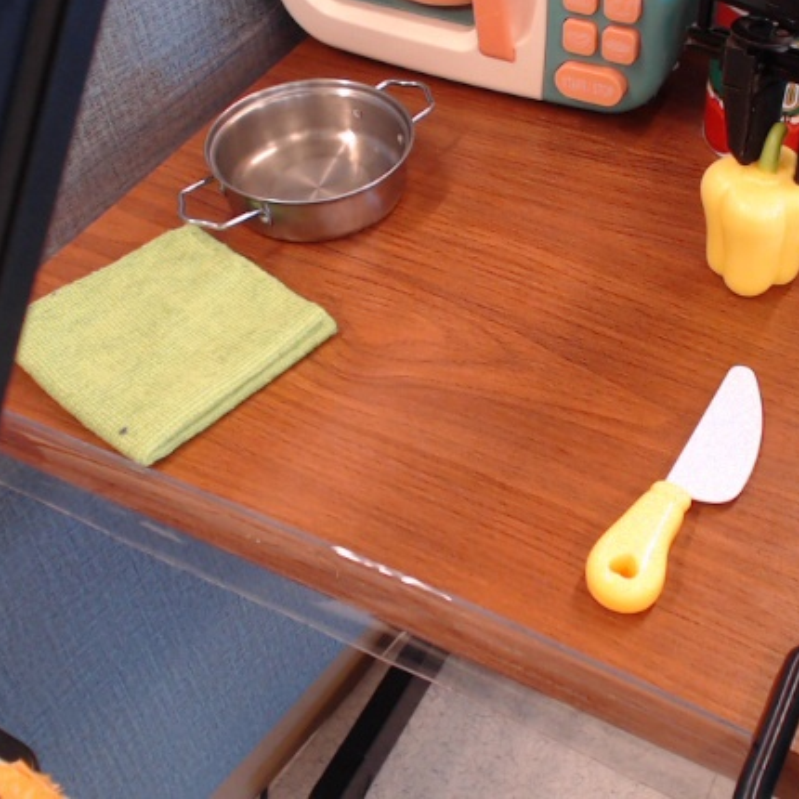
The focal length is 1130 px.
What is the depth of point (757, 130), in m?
0.471
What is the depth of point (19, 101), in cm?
15.4
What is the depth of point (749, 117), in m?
0.460
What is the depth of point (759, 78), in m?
0.452
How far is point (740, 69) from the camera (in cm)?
44.7
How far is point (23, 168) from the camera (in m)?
0.159
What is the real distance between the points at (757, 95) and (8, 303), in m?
0.350
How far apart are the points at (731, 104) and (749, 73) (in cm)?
1.7
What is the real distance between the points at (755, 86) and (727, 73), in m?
0.012
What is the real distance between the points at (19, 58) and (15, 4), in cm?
0.7
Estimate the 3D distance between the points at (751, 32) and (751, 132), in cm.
4.2
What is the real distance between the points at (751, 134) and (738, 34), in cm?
4.2
